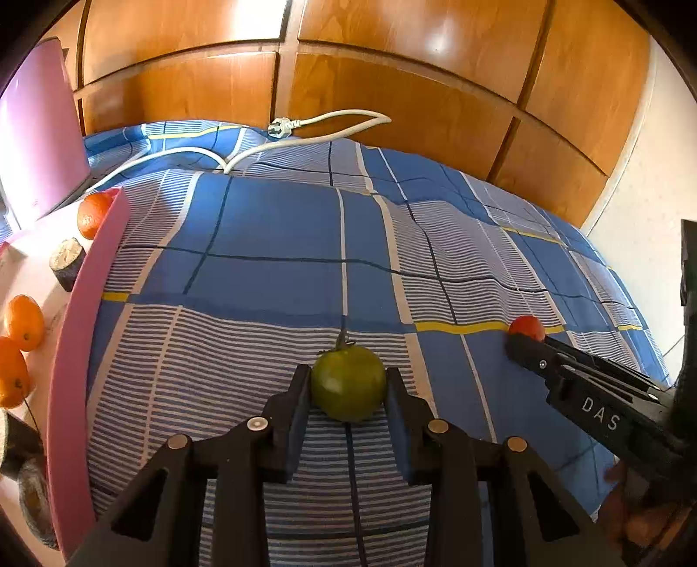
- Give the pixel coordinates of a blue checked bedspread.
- 279,244
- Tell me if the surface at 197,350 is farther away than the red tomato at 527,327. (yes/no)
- no
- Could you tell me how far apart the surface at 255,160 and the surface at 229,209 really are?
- around 12.1 cm
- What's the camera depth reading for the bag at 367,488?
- bag not found
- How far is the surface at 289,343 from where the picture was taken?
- around 13.4 cm
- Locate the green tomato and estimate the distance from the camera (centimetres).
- 348,382, 9.9 cm
